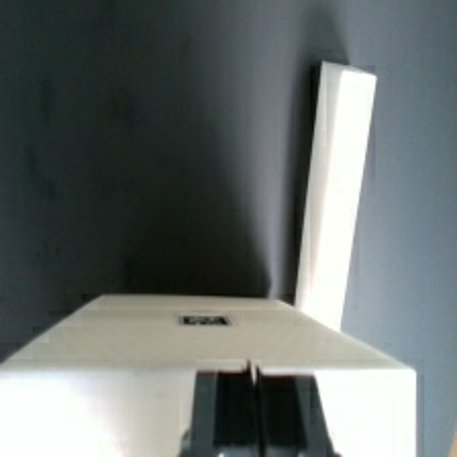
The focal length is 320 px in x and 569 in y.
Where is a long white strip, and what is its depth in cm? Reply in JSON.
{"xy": [345, 94], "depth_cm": 18.5}
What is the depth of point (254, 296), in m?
0.24
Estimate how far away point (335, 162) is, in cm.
19.3
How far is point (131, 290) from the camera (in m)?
0.22
